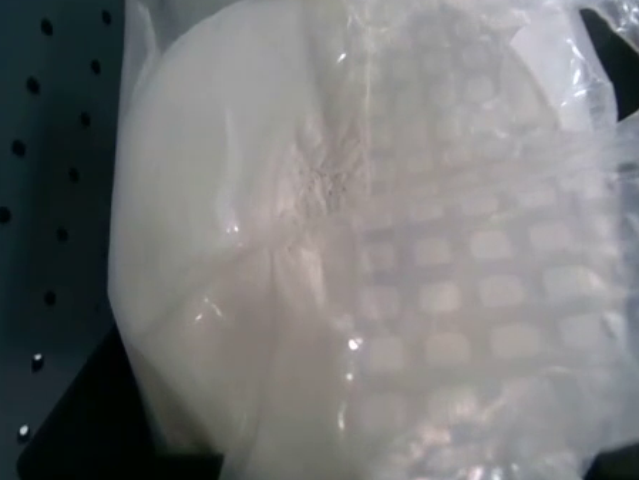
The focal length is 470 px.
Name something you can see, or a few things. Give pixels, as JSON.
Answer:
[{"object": "pack", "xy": [375, 232]}]

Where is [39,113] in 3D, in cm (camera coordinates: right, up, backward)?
(-11.0, 4.9, -17.8)

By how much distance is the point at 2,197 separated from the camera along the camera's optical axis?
0.543 ft

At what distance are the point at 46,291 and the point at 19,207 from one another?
34 millimetres

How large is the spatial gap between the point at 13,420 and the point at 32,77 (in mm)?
129

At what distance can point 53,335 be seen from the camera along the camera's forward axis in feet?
0.597

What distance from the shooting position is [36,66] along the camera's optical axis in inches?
6.98

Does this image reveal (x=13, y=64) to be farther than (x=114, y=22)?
No

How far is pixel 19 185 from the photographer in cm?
17.1

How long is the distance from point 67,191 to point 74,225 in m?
0.014

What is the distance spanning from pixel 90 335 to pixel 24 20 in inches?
5.02

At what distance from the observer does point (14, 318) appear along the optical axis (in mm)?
167

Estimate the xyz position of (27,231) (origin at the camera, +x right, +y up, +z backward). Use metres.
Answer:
(-0.112, 0.003, -0.174)

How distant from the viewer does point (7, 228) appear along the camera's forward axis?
6.56 inches

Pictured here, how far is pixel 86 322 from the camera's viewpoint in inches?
7.73

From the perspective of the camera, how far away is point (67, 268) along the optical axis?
0.189 m
